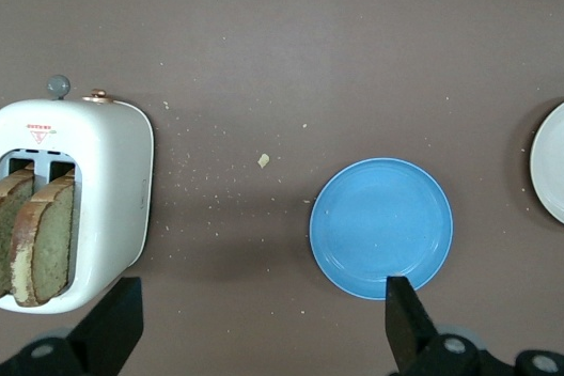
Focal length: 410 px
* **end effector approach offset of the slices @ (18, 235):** 180 mm.
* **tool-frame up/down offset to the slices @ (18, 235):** Down by 45 mm.
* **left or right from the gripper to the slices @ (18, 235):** Left.
